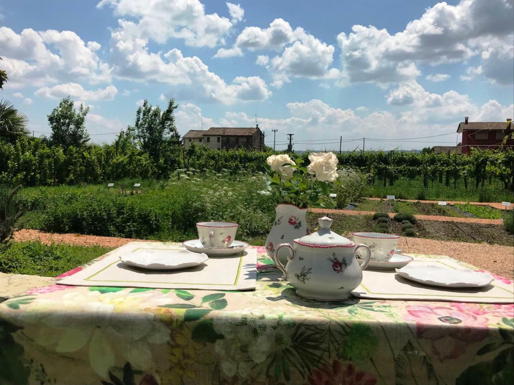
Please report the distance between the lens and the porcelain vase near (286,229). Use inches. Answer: 48.0 inches.
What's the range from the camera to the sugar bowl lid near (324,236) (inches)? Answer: 40.6 inches.
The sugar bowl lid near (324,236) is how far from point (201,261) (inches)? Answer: 11.4 inches.
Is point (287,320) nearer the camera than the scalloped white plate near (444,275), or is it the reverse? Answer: Point (287,320).
